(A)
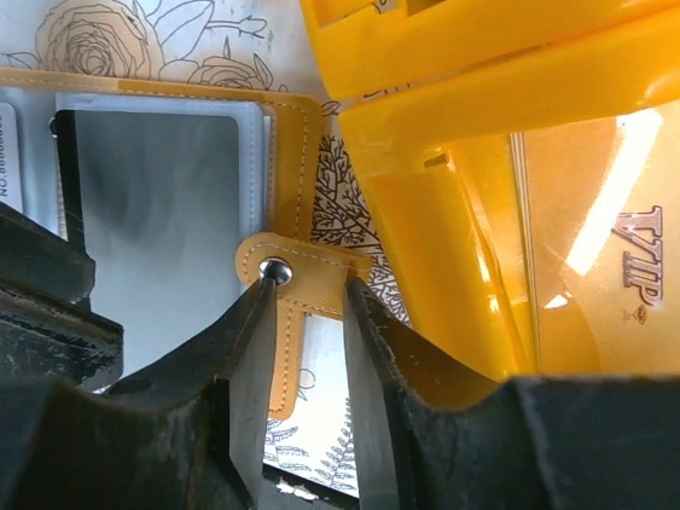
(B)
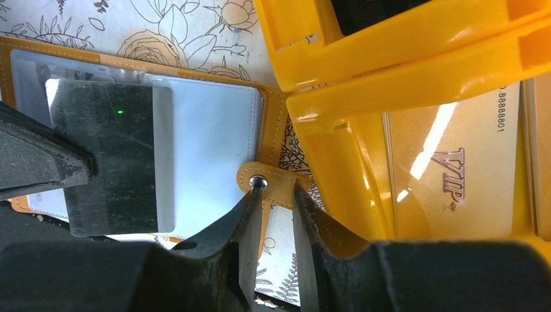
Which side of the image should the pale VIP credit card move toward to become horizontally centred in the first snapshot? left
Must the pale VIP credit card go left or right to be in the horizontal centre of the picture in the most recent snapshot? left
